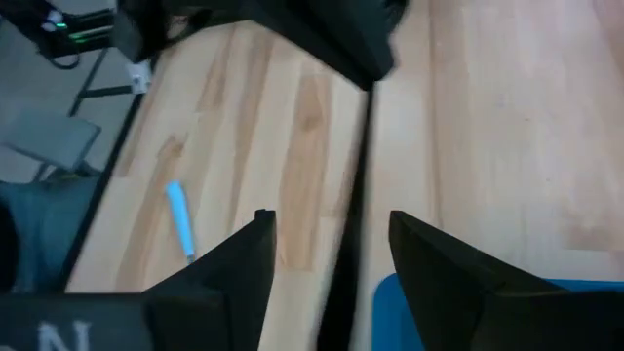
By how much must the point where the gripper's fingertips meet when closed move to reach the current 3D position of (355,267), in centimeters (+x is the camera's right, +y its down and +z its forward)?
(2.6, 5.6, 14.5)

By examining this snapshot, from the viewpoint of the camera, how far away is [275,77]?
371mm

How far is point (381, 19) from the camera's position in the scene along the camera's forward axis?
0.106m

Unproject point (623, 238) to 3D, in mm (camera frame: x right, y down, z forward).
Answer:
(207, 42, 208)

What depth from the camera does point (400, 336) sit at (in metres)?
0.221

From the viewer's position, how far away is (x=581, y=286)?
15.5 cm

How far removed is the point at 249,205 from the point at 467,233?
0.192 metres

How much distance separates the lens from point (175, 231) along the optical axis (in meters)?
0.324

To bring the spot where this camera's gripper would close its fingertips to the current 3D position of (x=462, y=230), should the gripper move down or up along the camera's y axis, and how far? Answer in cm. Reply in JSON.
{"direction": "down", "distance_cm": 2.4}

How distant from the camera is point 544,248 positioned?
21.9 cm

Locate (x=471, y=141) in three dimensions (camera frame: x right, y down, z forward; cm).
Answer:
(13.6, -2.7, 26.7)

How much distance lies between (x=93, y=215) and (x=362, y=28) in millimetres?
392

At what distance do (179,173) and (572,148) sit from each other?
1.200 feet

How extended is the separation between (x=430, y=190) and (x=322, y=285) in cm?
11.7

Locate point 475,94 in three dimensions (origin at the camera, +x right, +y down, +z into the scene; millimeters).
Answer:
(149, -72, 284)

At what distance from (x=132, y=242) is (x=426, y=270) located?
1.113 ft

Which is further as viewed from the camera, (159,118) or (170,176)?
(159,118)

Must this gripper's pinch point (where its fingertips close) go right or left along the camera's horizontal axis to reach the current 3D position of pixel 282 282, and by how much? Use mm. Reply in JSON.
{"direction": "left", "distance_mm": 34}

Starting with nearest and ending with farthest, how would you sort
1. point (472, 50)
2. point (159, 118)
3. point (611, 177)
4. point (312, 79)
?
1. point (611, 177)
2. point (472, 50)
3. point (312, 79)
4. point (159, 118)

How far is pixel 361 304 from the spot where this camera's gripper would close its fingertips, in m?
0.157

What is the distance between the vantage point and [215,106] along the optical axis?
382 mm

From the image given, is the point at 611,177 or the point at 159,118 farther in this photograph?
the point at 159,118

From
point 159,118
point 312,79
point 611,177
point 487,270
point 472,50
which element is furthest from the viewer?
point 159,118

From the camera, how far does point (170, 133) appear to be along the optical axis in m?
0.388

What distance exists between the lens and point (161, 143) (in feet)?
1.264

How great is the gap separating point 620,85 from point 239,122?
0.343 metres

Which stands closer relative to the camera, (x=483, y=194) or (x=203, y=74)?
(x=483, y=194)
